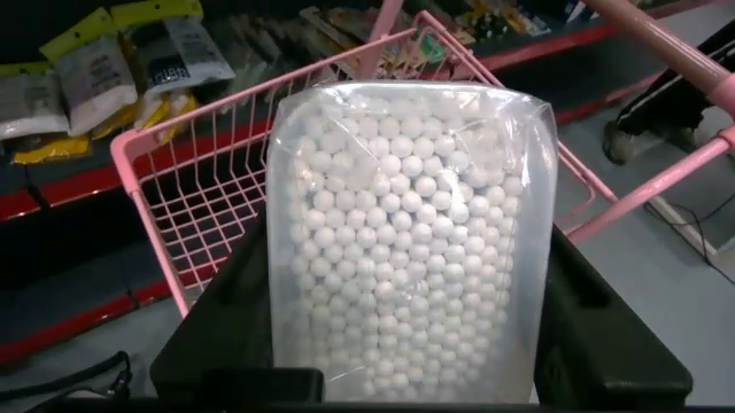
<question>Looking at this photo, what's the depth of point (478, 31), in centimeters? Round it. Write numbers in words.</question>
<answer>One hundred two centimetres</answer>
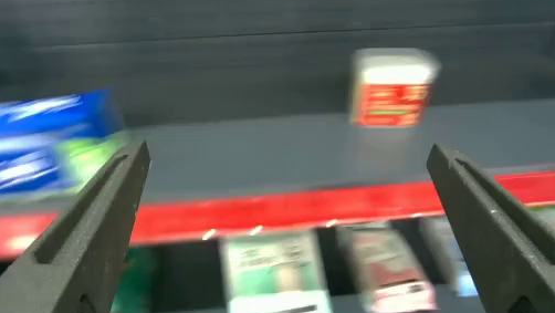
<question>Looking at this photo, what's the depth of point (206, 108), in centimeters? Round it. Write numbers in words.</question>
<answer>Fifty-four centimetres</answer>
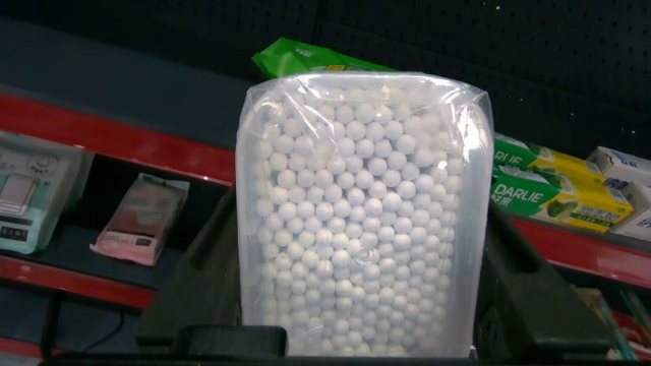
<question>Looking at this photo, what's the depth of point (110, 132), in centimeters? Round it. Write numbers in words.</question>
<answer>Thirty-four centimetres</answer>
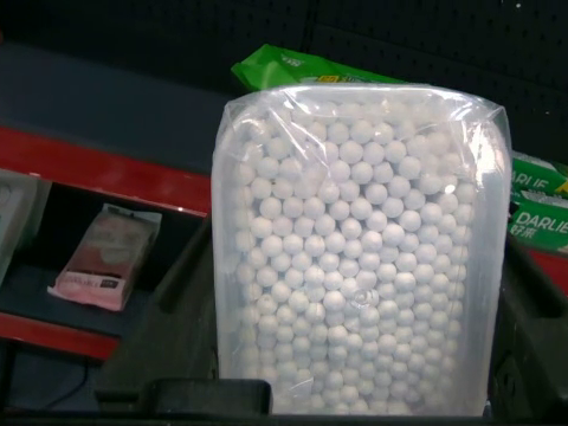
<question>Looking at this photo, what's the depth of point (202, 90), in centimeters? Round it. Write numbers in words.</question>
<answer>Forty-six centimetres</answer>
